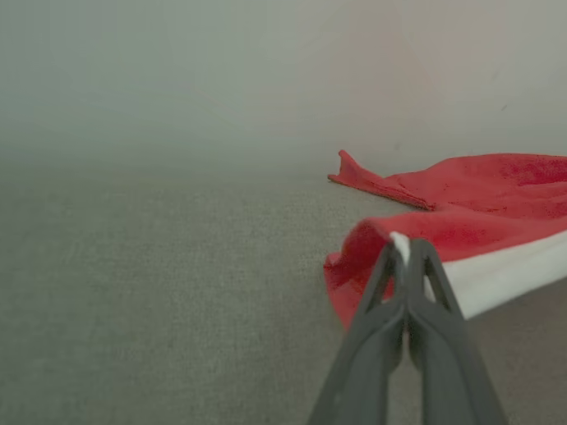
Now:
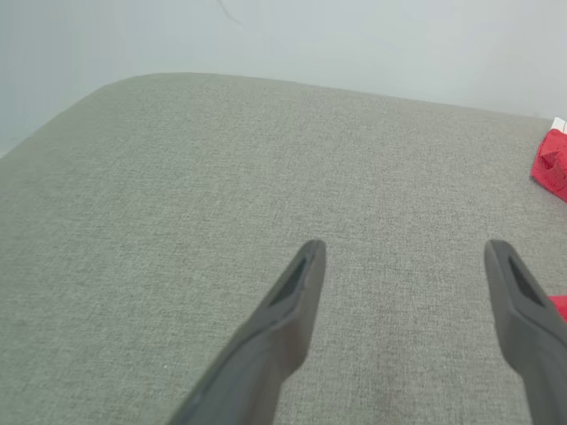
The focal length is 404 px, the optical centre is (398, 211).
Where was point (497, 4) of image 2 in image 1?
[356, 13]
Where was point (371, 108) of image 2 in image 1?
[131, 286]
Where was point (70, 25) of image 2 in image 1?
out of view
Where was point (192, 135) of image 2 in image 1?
out of view
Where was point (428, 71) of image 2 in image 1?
[262, 111]
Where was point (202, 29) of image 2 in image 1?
out of view
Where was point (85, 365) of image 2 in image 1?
out of view
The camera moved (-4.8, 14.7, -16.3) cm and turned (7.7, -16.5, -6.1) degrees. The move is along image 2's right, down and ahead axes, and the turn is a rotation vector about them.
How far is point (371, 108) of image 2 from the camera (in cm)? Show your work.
Match in image 1: (131, 286)
Lens distortion: small
Corrected for the turn = (131, 286) rotated by (-7.7, 16.5, 6.1) degrees = (262, 310)
Disparity in y = 310 − 108 = 202 px
Pixels from centre = 310 − 211 = 99 px
Depth = (focal length × move down − pixels from centre × move ahead) ÷ disparity = (404 × 14.7 − 99 × (-16.3)) ÷ 202 = (5938.8 − (-1613.7)) ÷ 202 = 7552.5 ÷ 202 = 37.4 cm
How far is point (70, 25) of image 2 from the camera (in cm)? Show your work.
Match in image 1: out of view, so can't triangulate
Depth ≈ 50.8 cm
